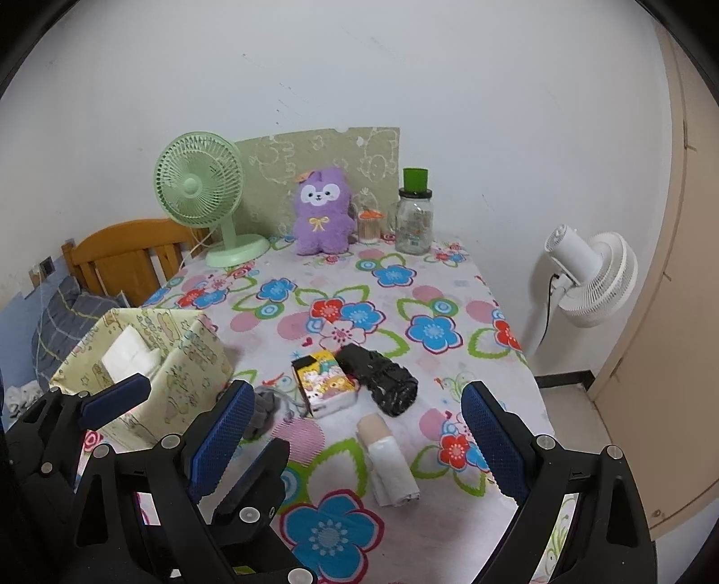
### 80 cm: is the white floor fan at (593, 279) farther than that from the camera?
No.

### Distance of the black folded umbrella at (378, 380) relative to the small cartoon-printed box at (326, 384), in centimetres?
5.4

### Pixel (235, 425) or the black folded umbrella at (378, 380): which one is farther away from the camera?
black folded umbrella at (378, 380)

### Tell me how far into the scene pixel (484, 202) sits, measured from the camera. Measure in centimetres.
64.7

